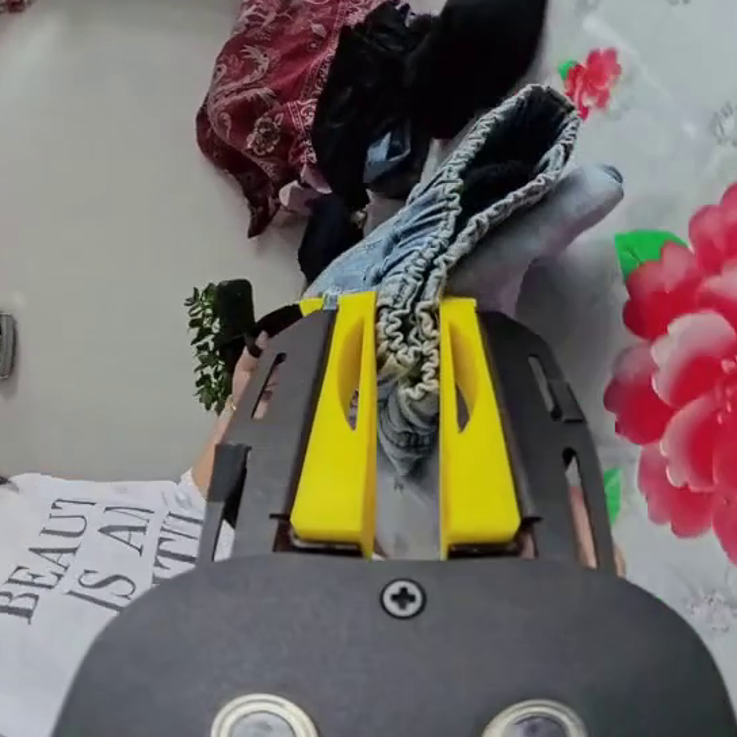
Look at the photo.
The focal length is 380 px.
Q: Please give distance of the surface at (568, 23) from the surface at (627, 254).
[A] 27.2 inches
[B] 6.3 inches
[C] 13.1 inches
A: [C]
Q: Is the surface at (312, 2) located more distant from the camera compared to the surface at (178, 7)?
[A] No
[B] Yes
A: [A]
Q: Does the camera see the surface at (516, 634) at a greater distance than the surface at (151, 358)?
[A] Yes
[B] No
A: [B]
